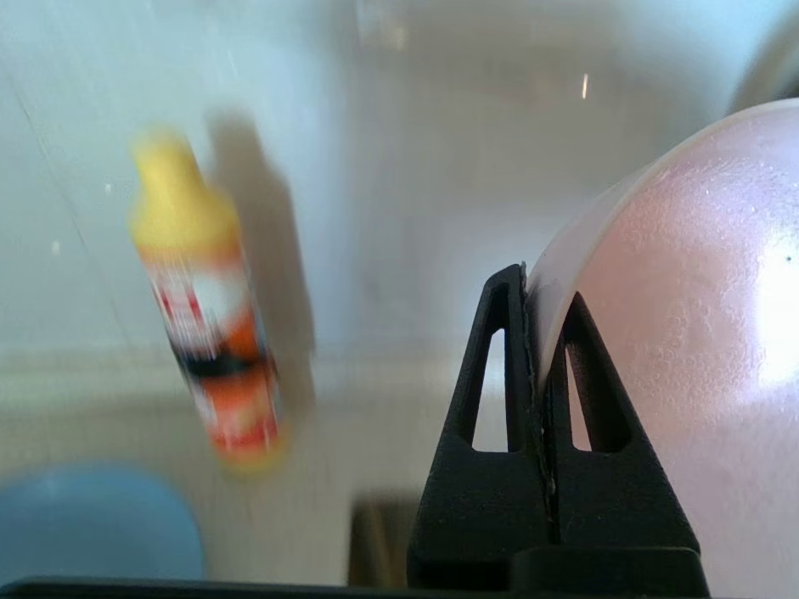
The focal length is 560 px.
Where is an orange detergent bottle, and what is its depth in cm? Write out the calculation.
Location: (186, 226)
Endpoints: (163, 319), (249, 288)
Size in pixels = √((249 - 163)² + (319 - 288)²) = 91 px
Physical size ≈ 5.2 cm
Distance from the camera = focal length · physical size / size in pixels = 560 · 5.2 / 91 = 32.0 cm
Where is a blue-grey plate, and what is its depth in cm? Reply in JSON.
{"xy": [87, 521], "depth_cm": 38.5}
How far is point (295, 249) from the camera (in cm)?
42.8
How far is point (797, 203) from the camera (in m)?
0.169
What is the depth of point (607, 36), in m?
0.358
